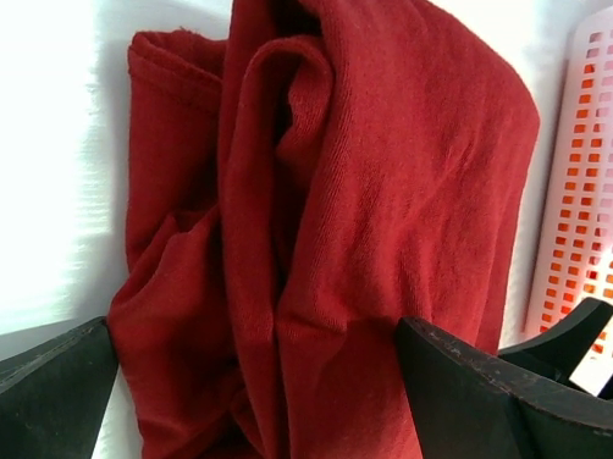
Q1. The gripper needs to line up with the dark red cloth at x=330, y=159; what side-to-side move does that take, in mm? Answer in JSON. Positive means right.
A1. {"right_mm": 19}

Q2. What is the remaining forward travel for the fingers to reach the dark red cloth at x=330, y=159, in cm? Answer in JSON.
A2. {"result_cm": 0.7}

